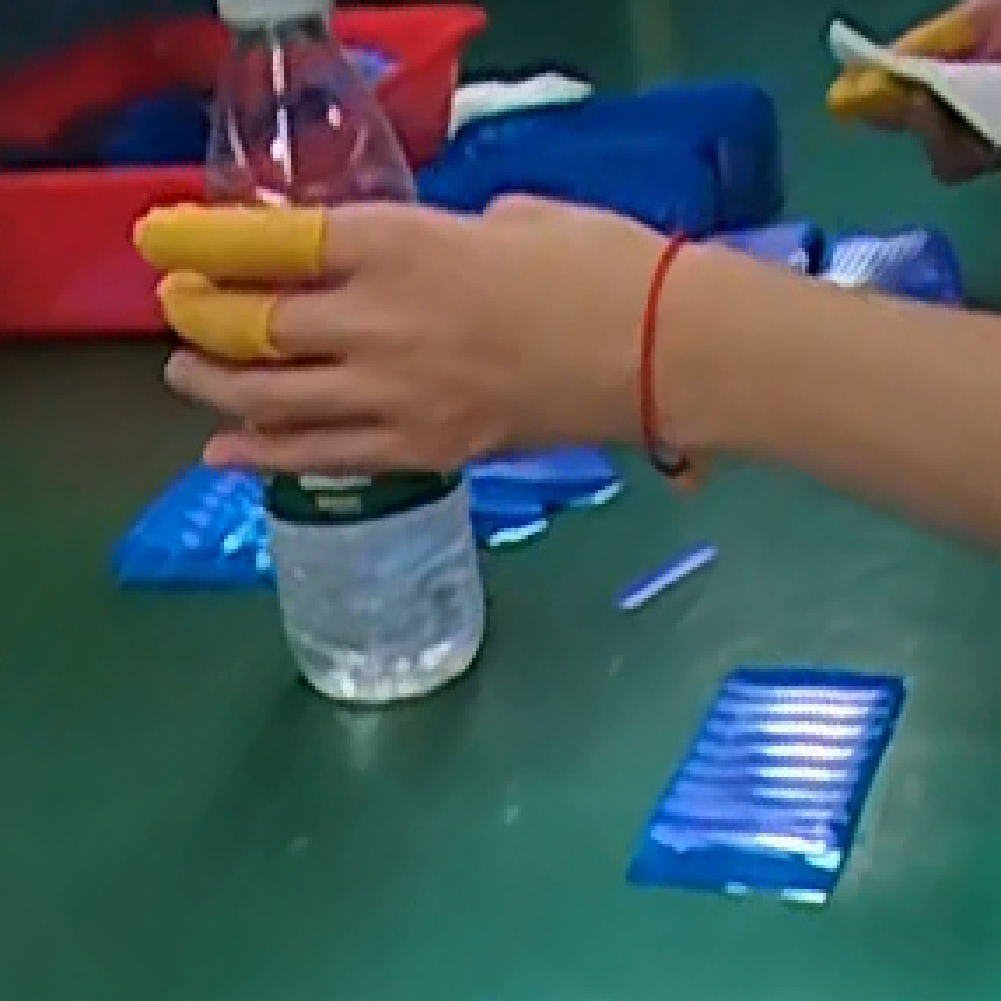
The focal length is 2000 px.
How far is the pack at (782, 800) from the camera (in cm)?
58.1
